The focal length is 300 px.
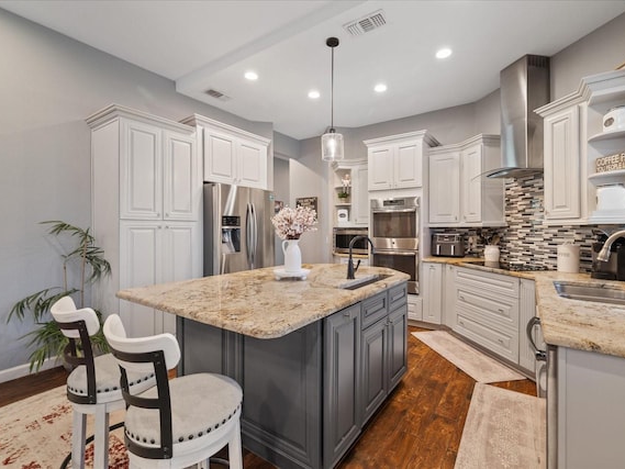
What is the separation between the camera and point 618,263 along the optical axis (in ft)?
6.85

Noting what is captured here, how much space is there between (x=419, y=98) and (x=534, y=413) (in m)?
3.68

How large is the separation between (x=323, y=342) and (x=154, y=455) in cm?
75

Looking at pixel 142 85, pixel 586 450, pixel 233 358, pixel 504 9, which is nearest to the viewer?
pixel 586 450

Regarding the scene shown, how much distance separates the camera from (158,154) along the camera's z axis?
3106mm

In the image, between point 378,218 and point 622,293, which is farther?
point 378,218

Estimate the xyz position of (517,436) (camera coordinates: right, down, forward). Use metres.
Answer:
(1.28, 1.26, 1.79)

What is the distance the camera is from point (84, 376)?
138 centimetres

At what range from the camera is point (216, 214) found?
346cm

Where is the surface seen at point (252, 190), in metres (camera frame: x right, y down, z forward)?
(-0.76, -0.56, 3.80)

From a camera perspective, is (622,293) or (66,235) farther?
(66,235)

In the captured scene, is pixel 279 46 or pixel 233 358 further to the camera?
pixel 279 46

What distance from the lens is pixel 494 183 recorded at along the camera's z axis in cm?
356

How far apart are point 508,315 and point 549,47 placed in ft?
8.69

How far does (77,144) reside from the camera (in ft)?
9.93

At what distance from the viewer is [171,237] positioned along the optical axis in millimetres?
3214

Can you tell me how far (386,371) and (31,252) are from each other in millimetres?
3225

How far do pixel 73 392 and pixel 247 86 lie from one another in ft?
11.3

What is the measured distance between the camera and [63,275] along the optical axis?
292 cm

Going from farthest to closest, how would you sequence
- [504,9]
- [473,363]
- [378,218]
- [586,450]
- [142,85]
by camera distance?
[378,218] > [142,85] > [473,363] > [504,9] > [586,450]

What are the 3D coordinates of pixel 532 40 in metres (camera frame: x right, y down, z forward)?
(2.09, -1.85, 2.72)

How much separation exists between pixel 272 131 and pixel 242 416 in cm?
439

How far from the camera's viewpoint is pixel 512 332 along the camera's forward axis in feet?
8.62
